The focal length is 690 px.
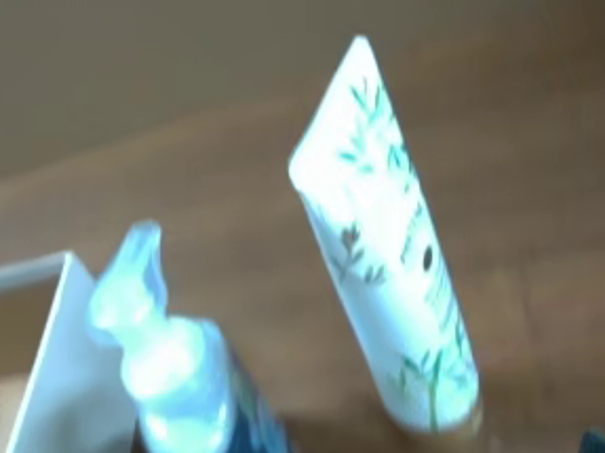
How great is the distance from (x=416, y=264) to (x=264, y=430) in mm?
120

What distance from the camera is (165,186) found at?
0.612 meters

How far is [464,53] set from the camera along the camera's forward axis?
0.609m

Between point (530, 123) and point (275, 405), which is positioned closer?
point (275, 405)

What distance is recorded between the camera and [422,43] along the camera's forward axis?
63.9cm

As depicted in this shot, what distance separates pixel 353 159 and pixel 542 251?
0.234m

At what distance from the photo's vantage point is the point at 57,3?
591 millimetres

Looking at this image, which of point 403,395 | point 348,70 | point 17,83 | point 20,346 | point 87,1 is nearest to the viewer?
point 348,70

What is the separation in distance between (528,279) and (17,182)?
0.529 meters

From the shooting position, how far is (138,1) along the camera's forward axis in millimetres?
594

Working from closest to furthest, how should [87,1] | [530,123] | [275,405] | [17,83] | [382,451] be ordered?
[382,451], [275,405], [530,123], [87,1], [17,83]

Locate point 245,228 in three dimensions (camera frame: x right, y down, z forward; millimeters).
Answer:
(-45, 1, 535)

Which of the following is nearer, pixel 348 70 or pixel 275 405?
pixel 348 70

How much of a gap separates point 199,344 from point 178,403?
0.085 ft

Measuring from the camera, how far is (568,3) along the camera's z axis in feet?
2.011

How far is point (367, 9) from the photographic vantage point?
2.012 ft

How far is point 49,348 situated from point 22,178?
1.341ft

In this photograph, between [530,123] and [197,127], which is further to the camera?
[197,127]

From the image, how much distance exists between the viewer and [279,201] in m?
0.545

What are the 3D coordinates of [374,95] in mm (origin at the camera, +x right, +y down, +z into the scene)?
(26, -48, 251)

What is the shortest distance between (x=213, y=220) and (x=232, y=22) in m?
0.190

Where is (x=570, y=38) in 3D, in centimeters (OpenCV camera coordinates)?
(22.2, -15.6, 57.5)

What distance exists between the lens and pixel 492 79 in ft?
1.867
